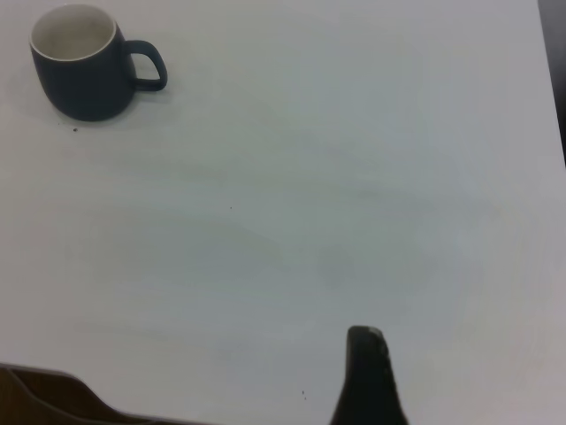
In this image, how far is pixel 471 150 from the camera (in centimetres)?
57.3

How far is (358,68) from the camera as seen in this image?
0.623 meters

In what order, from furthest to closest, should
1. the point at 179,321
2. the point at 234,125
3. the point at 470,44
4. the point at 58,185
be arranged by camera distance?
1. the point at 470,44
2. the point at 234,125
3. the point at 58,185
4. the point at 179,321

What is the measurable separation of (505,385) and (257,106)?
36.6 cm

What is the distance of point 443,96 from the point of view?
1.989ft

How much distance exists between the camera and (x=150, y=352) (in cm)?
46.5

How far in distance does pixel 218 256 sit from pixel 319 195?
12.0 centimetres

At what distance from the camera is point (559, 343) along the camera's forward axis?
479 mm

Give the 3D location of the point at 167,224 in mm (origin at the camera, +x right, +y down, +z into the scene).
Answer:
(-107, 7, 522)

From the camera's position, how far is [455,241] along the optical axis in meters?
0.523

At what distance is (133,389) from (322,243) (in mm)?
212

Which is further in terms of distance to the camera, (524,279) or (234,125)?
(234,125)

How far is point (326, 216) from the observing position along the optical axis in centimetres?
53.1

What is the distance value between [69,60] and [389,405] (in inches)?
19.06

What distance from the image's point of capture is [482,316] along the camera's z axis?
48.8cm

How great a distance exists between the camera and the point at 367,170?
0.558m

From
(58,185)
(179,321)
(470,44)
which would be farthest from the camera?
(470,44)

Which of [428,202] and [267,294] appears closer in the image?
[267,294]

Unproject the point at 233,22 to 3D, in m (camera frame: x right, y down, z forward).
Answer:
(-0.054, -0.234, 0.651)

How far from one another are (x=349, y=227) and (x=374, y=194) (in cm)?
4.7

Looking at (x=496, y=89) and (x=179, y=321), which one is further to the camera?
(x=496, y=89)

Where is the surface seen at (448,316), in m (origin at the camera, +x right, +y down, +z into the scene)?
(0.154, 0.090, 0.487)

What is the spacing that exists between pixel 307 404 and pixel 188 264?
16.4 centimetres
